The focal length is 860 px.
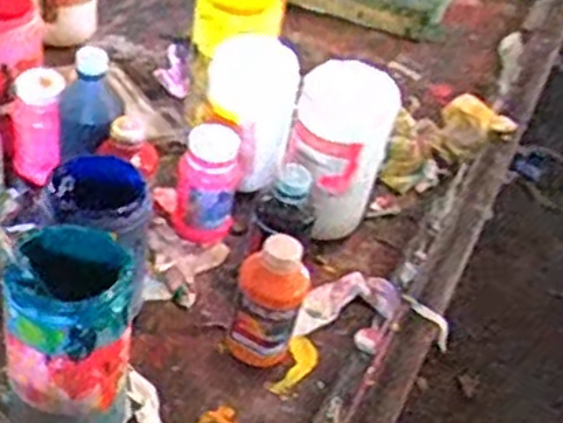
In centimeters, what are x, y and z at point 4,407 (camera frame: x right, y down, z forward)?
(-23.2, 16.4, 69.5)

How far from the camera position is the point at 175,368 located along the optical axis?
774 mm

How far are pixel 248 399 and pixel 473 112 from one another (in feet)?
1.762

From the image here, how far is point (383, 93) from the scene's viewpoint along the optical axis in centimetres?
93.6

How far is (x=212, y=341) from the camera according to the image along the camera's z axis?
82.3 centimetres

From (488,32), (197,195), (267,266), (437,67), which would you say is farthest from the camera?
(488,32)

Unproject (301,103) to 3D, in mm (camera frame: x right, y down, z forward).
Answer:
(18, -111, 932)

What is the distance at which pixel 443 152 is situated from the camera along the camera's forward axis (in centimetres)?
112.2

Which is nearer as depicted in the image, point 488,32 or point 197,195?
point 197,195

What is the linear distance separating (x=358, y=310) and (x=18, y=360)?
15.40 inches

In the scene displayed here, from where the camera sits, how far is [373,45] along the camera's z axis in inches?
54.36

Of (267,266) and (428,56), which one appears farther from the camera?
(428,56)

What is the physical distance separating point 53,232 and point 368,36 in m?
0.859

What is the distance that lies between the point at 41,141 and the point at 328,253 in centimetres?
33.4

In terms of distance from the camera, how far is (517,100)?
1.378 m

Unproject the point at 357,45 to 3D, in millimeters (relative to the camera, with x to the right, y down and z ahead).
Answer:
(109, -244, 1353)

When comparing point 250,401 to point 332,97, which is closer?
point 250,401

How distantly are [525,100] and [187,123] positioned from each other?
57.7 centimetres

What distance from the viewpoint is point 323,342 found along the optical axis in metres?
0.847

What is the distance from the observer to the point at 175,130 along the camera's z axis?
106.0cm

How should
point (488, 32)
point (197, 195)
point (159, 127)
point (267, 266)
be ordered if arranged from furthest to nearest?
1. point (488, 32)
2. point (159, 127)
3. point (197, 195)
4. point (267, 266)

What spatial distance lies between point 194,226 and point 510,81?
655 mm

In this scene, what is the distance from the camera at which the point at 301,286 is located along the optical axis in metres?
0.763
